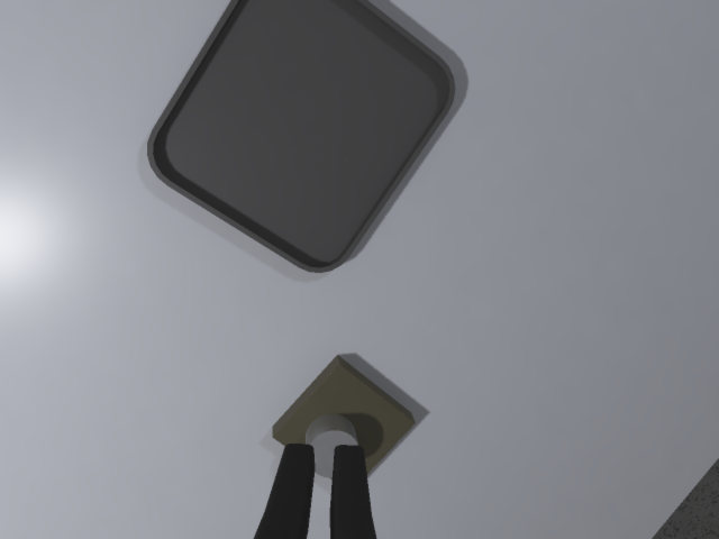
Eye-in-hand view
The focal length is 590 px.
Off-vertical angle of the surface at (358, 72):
90 deg
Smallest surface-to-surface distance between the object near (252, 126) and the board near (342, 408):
5.9 centimeters
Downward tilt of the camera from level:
74 deg
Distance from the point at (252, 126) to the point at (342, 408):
18.1 centimeters
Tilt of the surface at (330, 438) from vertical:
90 deg
